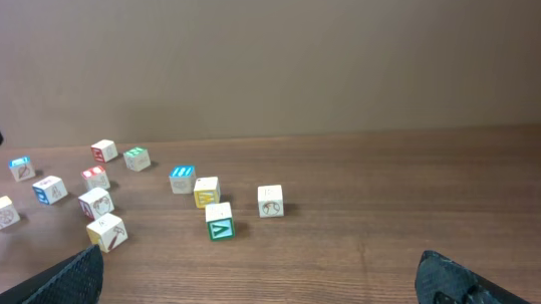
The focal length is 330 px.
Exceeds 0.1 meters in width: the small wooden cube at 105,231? Nope
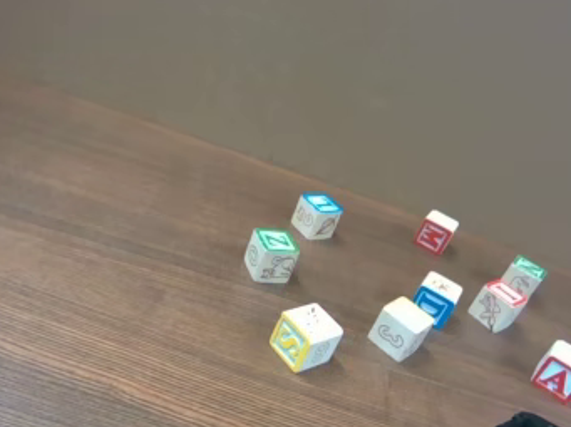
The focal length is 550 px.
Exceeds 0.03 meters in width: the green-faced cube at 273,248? Yep
